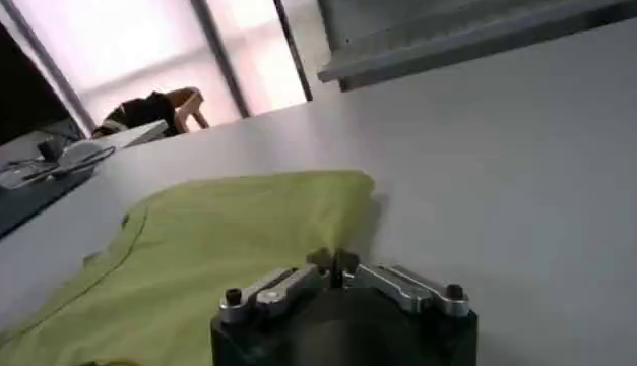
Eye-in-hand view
depth to the green T-shirt @ column 220, row 240: 11.7 inches
pixel column 175, row 251 z distance from camera: 12.1 inches
pixel column 78, row 342 distance from lens: 9.8 inches
lens-to-pixel column 491, row 42 distance: 48.7 inches
sensor-to-pixel column 608, row 81 distance: 12.6 inches
closer: pixel column 392, row 76 or pixel column 455, row 17: pixel column 455, row 17
est. distance pixel column 194, row 298 to the green T-shirt @ column 220, row 240: 2.5 inches
